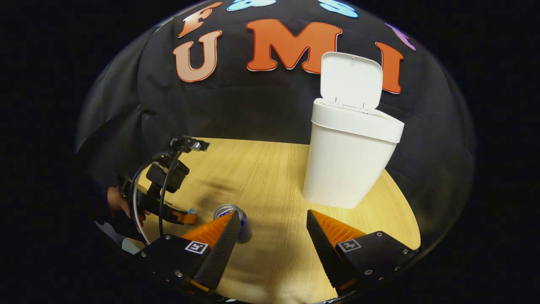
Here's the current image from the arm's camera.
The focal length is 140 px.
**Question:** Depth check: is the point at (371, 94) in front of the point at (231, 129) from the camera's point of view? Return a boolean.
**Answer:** True

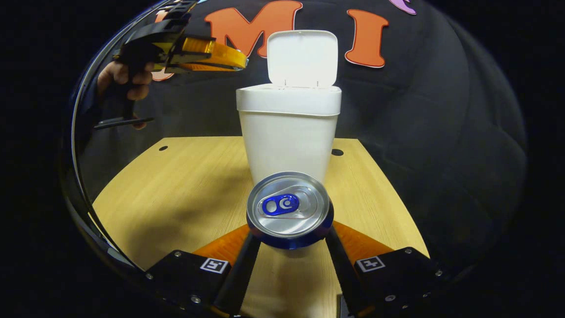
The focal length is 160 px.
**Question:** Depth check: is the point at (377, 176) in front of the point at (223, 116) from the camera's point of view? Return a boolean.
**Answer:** True

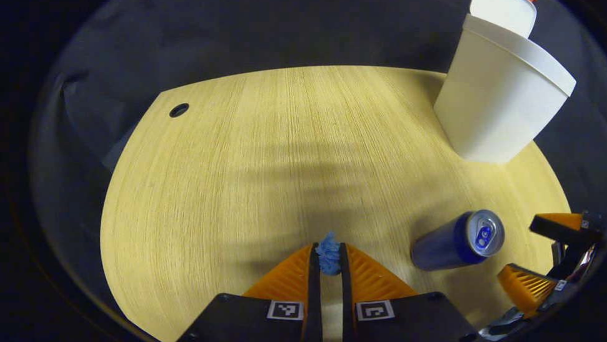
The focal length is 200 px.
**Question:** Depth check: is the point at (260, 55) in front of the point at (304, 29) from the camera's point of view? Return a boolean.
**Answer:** False

